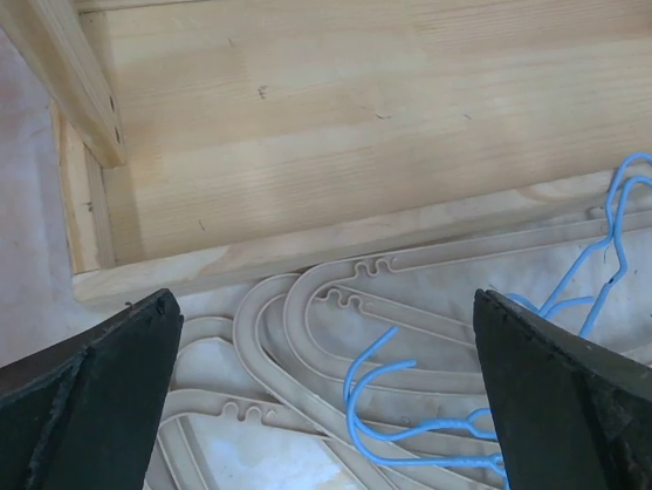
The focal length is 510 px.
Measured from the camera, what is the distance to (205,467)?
311 mm

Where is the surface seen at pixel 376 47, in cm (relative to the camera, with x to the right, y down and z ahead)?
(4.0, -15.7, 40.0)

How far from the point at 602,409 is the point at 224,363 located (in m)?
0.276

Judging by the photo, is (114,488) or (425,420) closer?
(114,488)

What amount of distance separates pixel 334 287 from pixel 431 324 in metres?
0.073

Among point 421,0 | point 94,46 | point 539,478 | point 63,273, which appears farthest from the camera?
point 421,0

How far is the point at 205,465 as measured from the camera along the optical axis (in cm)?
31.1

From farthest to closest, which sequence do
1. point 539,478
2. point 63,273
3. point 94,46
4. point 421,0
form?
point 421,0
point 94,46
point 63,273
point 539,478

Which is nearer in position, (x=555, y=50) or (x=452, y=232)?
(x=452, y=232)

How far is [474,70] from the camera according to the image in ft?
1.345

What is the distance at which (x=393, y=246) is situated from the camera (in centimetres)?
34.5

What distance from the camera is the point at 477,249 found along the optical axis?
37.6cm

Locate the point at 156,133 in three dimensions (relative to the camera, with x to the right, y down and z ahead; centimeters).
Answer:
(-12.0, -7.9, 35.4)

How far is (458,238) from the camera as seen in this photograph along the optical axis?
37.6cm

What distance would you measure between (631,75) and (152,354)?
0.472 m

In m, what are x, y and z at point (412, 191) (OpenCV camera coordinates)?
(0.064, -0.039, 0.375)

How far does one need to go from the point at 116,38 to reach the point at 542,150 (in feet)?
1.108

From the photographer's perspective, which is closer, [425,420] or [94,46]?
[425,420]

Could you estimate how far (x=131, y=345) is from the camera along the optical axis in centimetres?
11.4

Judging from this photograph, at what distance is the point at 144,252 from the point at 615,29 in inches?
17.39

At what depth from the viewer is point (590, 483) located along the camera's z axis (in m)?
0.083

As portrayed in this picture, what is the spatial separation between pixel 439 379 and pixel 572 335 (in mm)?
257

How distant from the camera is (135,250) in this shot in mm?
332
